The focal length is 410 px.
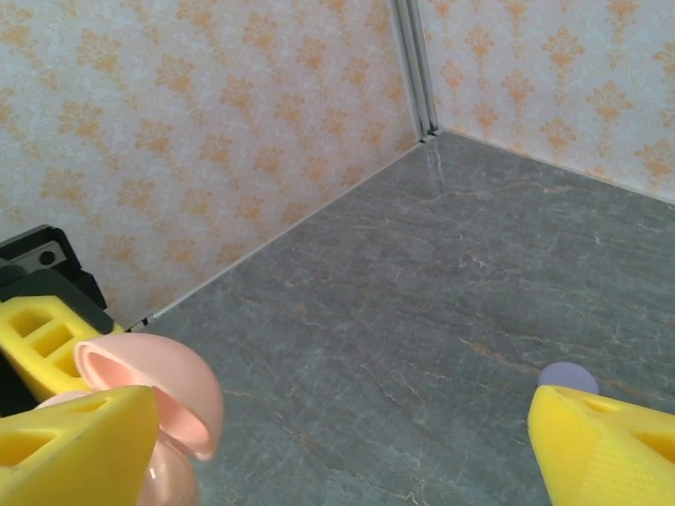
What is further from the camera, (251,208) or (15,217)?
(251,208)

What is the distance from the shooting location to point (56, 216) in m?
0.59

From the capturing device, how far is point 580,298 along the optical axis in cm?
44.6

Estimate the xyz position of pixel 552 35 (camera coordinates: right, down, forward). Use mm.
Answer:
(279, -285, 542)

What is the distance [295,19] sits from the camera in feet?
2.12

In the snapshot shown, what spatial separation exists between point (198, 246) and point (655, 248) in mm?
664

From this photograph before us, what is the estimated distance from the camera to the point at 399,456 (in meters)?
0.39

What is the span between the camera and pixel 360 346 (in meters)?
0.49

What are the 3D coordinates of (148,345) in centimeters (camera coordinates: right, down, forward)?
(-5.0, 2.5, 10.6)

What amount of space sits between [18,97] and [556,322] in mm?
691

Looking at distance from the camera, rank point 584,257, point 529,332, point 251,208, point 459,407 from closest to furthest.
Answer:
1. point 459,407
2. point 529,332
3. point 584,257
4. point 251,208

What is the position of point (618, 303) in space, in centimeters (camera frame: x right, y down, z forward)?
(29.1, 5.6, 42.9)

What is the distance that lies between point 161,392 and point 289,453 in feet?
1.21

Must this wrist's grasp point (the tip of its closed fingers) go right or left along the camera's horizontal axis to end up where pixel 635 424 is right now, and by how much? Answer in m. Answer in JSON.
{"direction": "right", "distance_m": 0.051}

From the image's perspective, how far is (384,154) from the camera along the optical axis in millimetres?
853

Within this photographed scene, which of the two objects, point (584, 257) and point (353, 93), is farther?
point (353, 93)

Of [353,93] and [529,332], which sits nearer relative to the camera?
[529,332]

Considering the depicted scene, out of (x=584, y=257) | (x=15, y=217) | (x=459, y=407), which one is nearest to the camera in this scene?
(x=459, y=407)

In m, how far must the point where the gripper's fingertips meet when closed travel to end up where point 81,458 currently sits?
0.05

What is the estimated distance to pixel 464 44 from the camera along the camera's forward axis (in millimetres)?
676

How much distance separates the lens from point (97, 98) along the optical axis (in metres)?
0.56

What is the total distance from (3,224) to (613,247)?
788 millimetres

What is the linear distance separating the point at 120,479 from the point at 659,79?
60.7 cm

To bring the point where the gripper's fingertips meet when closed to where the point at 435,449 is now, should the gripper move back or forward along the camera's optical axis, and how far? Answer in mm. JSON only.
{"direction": "forward", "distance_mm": 286}

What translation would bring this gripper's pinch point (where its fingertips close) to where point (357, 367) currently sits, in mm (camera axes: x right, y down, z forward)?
(17, 100, 378)

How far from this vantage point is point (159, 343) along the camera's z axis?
0.355 ft

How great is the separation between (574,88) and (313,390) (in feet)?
1.72
